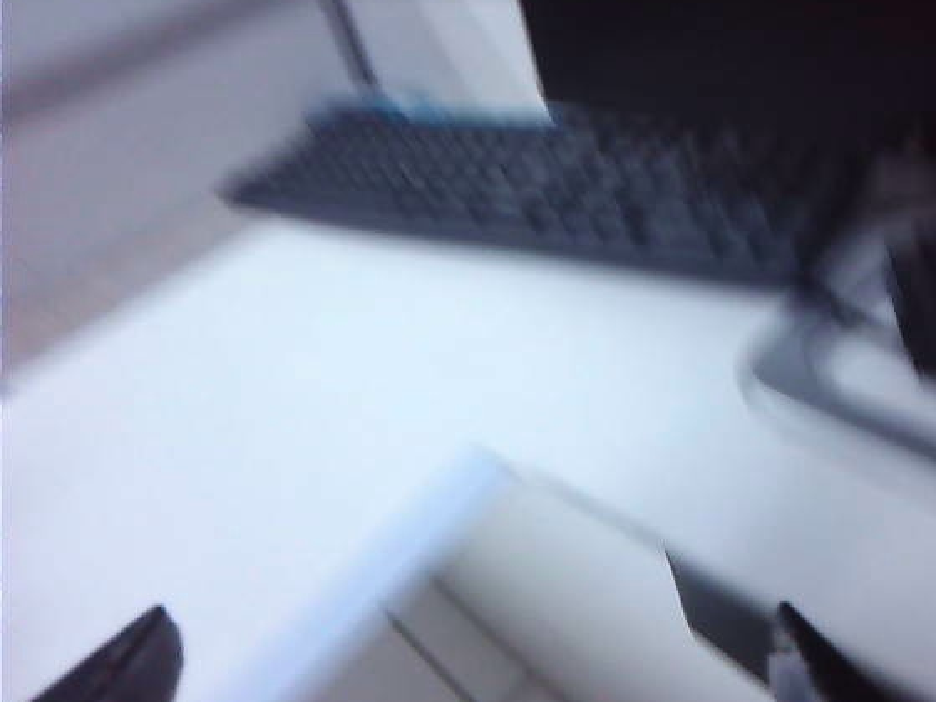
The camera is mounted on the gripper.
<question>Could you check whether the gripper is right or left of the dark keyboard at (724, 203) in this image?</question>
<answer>Left</answer>
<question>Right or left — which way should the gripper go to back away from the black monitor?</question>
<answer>Left</answer>
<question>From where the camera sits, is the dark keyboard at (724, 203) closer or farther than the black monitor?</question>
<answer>Farther</answer>
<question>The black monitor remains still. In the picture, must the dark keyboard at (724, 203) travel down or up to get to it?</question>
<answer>Up</answer>
